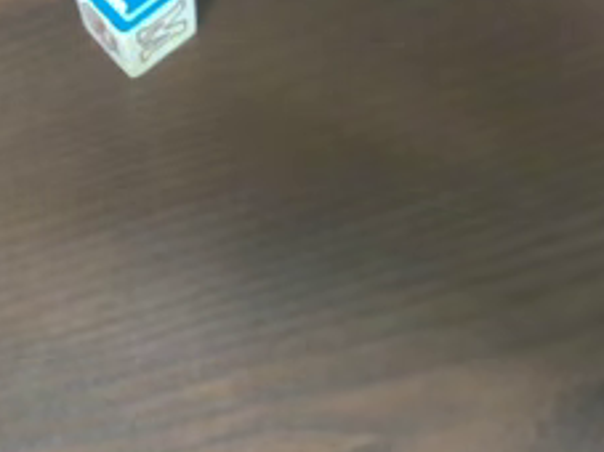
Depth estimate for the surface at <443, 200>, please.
Roughly 29.7 cm
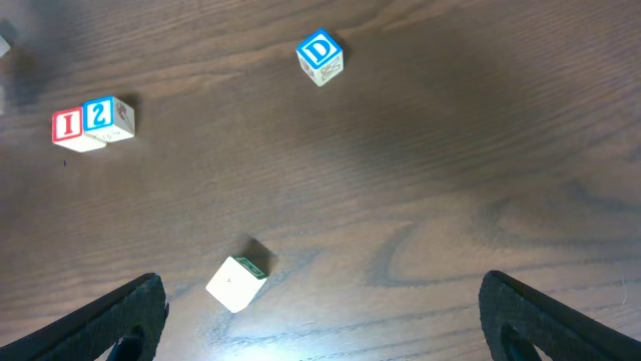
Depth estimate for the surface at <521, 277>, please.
Roughly 24.9 cm
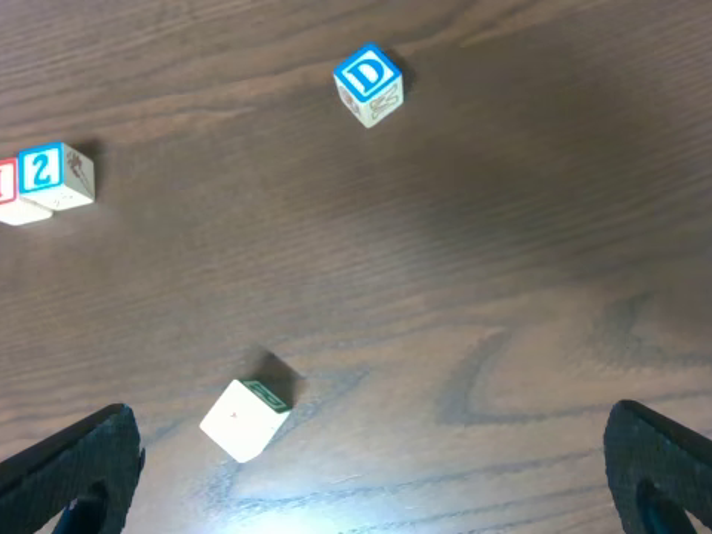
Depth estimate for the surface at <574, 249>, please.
Roughly 26.9 cm
